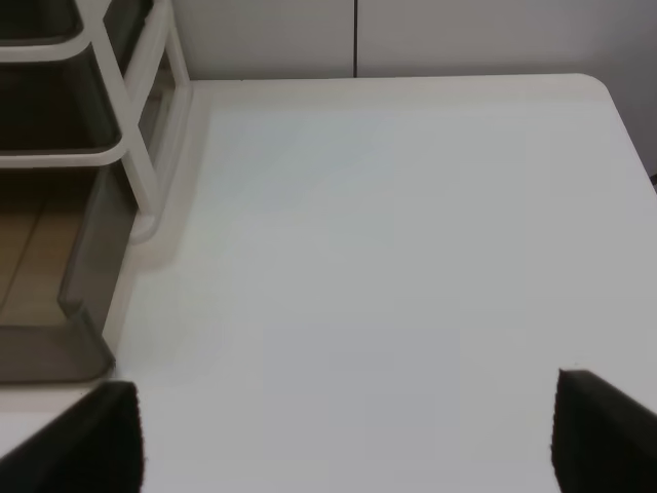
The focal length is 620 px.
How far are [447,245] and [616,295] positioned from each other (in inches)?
5.50

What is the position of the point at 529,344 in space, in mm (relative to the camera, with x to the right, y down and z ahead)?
(151, 74, 479)

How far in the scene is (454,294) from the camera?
20.10 inches

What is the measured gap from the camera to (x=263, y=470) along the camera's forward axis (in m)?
0.42

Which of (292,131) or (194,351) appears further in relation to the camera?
(292,131)

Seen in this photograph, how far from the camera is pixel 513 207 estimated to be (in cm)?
57.4

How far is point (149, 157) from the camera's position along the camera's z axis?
1.980 ft

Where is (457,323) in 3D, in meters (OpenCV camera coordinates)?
(0.099, 0.059, 0.492)

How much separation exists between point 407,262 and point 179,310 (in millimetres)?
193

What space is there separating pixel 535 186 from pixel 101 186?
1.265 ft

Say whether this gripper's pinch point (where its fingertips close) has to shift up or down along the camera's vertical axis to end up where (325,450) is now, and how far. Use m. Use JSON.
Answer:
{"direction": "down", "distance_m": 0.108}

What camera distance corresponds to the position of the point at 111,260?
504 mm

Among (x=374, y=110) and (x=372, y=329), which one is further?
(x=374, y=110)

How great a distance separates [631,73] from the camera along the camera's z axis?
75.0 cm

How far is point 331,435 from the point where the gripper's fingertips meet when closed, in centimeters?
32.8

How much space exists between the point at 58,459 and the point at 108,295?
0.43 metres

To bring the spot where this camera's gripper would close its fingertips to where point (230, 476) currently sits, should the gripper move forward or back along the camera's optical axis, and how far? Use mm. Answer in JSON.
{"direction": "forward", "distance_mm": 295}

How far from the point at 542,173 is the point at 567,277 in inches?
5.07

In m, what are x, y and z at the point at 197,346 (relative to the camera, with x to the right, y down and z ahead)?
(-0.102, 0.076, 0.481)

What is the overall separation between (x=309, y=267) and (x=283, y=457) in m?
0.17

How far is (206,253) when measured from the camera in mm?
544

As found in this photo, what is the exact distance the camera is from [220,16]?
69.3 cm

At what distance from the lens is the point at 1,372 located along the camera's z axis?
0.44m

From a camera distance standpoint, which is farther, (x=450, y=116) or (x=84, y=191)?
(x=450, y=116)

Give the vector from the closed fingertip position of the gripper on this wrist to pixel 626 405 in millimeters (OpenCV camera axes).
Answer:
(45, -5, -19)
